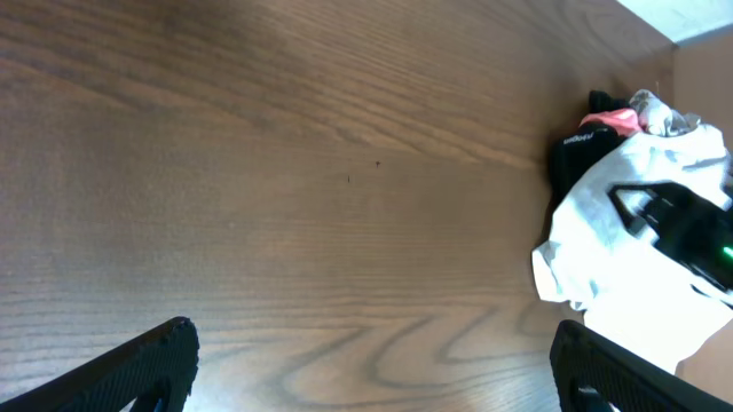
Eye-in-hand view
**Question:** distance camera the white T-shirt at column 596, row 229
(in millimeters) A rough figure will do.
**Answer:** 532 mm.

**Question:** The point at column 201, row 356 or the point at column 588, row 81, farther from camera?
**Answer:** The point at column 588, row 81.

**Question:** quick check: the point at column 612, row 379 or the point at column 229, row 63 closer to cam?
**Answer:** The point at column 612, row 379.

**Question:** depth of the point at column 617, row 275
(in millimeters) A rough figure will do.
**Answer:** 541 mm.

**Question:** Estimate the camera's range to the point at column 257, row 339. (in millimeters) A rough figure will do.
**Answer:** 306 mm.

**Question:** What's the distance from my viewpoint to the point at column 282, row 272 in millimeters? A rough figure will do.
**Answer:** 321 mm.

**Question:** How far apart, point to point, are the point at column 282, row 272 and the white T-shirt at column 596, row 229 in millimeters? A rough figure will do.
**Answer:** 454 mm.

